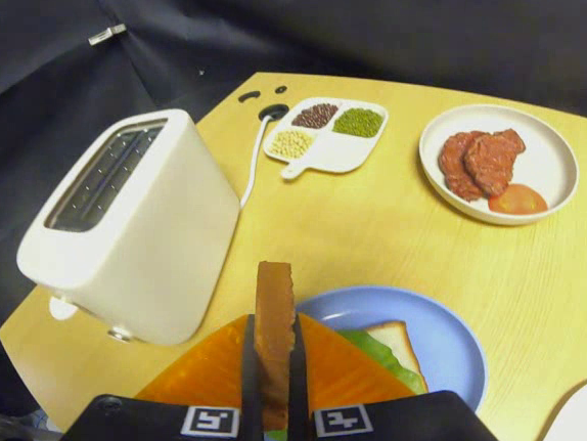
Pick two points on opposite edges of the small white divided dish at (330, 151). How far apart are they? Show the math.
Physical span: about 17.2 cm
Edges: (264, 144), (385, 128)
Apparent span = sqrt((385 - 264)^2 + (144 - 128)^2) = 122 px
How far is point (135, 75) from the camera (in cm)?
85.4
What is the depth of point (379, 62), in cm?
55.7
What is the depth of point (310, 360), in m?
0.103
